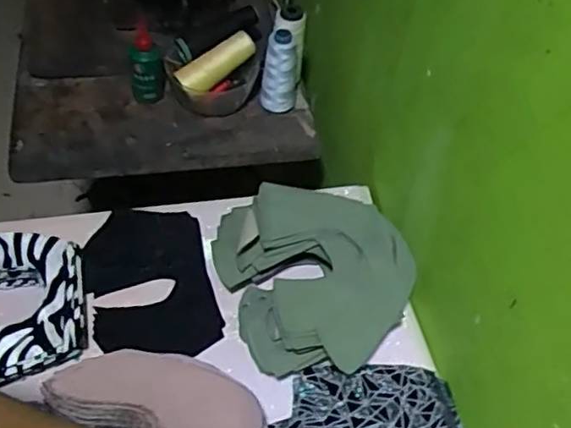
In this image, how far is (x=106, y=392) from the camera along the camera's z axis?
533mm

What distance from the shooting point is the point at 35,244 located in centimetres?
60.7

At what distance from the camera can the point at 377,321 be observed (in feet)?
1.896

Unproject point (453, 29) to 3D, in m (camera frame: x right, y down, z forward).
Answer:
(0.144, -0.158, 0.526)

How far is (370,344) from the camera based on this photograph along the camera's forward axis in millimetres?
576

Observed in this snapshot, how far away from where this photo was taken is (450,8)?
0.530 meters

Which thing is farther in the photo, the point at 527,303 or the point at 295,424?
the point at 295,424

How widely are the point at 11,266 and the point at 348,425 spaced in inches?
14.03

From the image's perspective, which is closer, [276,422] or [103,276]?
[276,422]

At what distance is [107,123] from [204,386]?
41.2cm

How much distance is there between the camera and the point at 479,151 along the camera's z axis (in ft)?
1.650

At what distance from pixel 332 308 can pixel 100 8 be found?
2.153 ft

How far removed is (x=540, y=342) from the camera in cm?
43.8

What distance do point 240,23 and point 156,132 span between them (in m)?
0.189

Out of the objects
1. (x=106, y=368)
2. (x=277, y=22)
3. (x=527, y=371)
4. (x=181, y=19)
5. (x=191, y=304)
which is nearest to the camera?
(x=527, y=371)

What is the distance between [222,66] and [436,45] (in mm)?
327

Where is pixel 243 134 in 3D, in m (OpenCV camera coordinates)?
(-0.056, -0.105, 0.809)

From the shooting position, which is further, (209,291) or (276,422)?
(209,291)

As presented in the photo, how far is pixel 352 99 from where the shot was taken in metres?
0.842

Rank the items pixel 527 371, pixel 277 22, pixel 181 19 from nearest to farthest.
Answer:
pixel 527 371 → pixel 277 22 → pixel 181 19

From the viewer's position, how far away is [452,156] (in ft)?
1.779

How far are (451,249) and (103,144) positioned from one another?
455 millimetres

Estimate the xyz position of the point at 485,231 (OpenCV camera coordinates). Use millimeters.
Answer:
(164, 14, 508)
